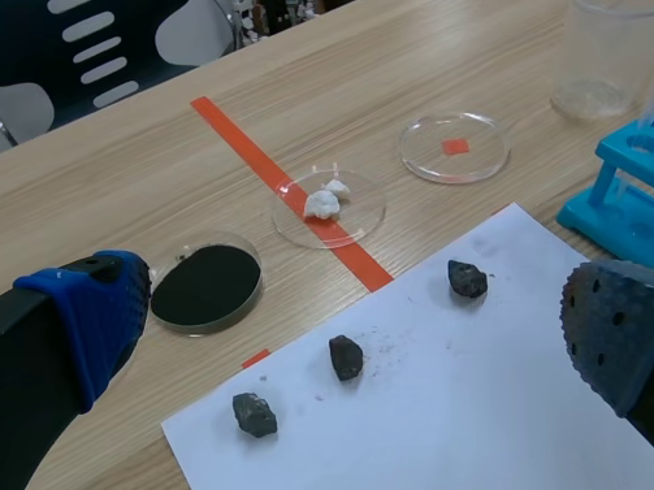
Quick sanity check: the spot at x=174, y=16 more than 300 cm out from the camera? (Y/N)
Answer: N
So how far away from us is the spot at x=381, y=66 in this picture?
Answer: 55.0 cm
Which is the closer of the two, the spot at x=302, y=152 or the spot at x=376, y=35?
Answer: The spot at x=302, y=152
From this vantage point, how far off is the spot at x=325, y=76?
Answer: 55.0 cm
